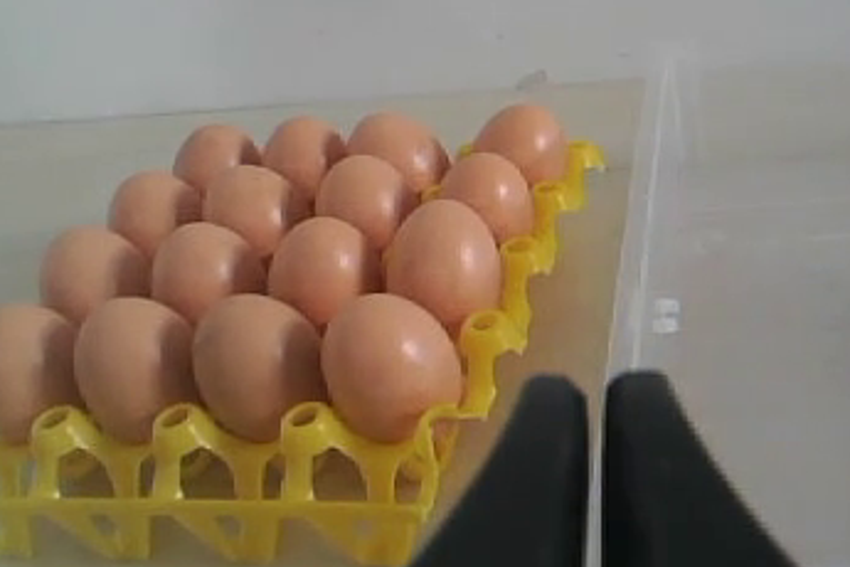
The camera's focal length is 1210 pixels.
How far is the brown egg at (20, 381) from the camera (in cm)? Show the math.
Physical size ≈ 5.0 cm
Edge pixels: (14, 303), (25, 441)
Apparent size = √((25 - 14)² + (441 - 303)²) = 138 px
Depth = focal length · physical size / apparent size = 1210 · 5.0 / 138 = 43.8 cm
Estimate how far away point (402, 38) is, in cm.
73.4
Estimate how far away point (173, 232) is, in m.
0.48
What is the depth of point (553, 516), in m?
0.09
